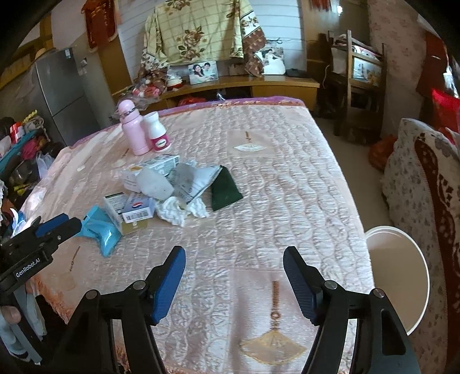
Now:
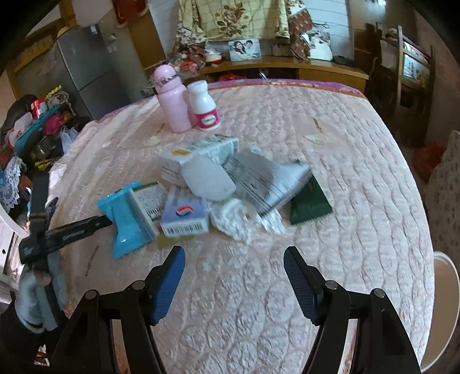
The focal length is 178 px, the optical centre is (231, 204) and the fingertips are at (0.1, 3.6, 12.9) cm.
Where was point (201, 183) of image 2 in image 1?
[148, 187]
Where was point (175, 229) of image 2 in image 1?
[131, 217]
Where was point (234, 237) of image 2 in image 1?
[172, 222]
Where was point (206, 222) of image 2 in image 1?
[152, 211]
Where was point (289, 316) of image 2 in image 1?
[213, 274]
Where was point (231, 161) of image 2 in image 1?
[172, 172]
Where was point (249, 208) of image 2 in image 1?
[180, 201]
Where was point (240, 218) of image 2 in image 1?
[175, 208]
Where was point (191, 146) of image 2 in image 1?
[144, 163]
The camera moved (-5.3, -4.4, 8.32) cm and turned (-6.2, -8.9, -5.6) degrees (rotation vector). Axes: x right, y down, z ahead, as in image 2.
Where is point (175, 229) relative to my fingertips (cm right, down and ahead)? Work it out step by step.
Match in image 1: (131, 217)
Lens distortion: significant, but it mostly cancels in the depth
With the camera's turn undone = (131, 217) rotated by (6.2, 8.9, 5.6) degrees = (165, 190)
Disparity in y = 190 - 229 = -39 px
Pixels from centre = 190 - 204 = -14 px
Depth = (focal length * move down - pixels from centre * move ahead) / disparity = (178 * (-4.4) - (-14) * 8.32) / (-39) = (-783.2 - (-116.48)) / (-39) = -666.72 / (-39) = 17.1 cm
Right of the camera ~ -5.6 cm
Down from the camera ~ 2.5 cm
Offset = (right, down, depth) - fingertips = (-5.6, 2.5, 17.1) - (0.1, 3.6, 12.9) = (-5.7, -1.1, 4.2) cm
Between the fingers? no
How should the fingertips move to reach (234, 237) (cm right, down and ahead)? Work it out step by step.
Match in image 1: (172, 222)
Lens distortion: small
With the camera's turn undone = (172, 222) rotated by (6.2, 8.9, 5.6) degrees = (201, 198)
Disparity in y = 198 - 237 = -39 px
Pixels from centre = 198 - 204 = -6 px
Depth = (focal length * move down - pixels from centre * move ahead) / disparity = (178 * (-4.4) - (-6) * 8.32) / (-39) = (-783.2 - (-49.92)) / (-39) = -733.28 / (-39) = 18.8 cm
Right of the camera = (x - centre x) * depth / focal length = (234 - 231) * 18.8 / 178 = 0.3 cm
Down from the camera = (y - centre y) * depth / focal length = (237 - 204) * 18.8 / 178 = 3.5 cm
Offset = (right, down, depth) - fingertips = (0.3, 3.5, 18.8) - (0.1, 3.6, 12.9) = (0.2, -0.1, 5.9) cm
Between the fingers? no
